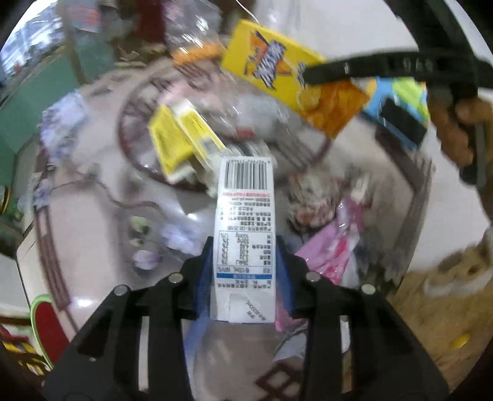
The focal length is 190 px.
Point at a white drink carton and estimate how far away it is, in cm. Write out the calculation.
Position in the image: (244, 216)
Opposite edges: (214, 239), (275, 239)
Size in the image = 275 - 214 = 61 px
Real size ≈ 3.6 cm
Depth = focal length × real size / size in the image = 190 × 3.6 / 61 = 11.2 cm
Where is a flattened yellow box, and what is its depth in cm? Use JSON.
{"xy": [181, 139], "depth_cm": 18.8}
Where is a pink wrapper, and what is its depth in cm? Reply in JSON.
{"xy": [332, 253], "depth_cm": 18.1}
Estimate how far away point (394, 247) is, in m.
0.228
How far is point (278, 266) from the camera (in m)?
0.096
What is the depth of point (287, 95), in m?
0.150
